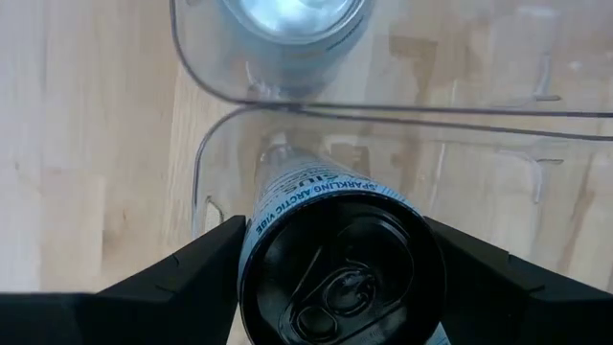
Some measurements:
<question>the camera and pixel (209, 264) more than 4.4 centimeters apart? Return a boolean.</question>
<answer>true</answer>
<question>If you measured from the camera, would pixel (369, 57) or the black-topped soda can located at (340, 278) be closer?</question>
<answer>the black-topped soda can located at (340, 278)</answer>
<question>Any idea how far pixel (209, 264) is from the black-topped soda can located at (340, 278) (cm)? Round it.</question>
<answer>~3 centimeters</answer>
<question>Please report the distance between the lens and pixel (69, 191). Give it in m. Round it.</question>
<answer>~0.24 meters</answer>
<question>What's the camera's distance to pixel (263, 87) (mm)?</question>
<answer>~233 millimeters</answer>
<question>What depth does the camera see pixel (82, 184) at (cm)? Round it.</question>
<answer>~24 centimeters</answer>
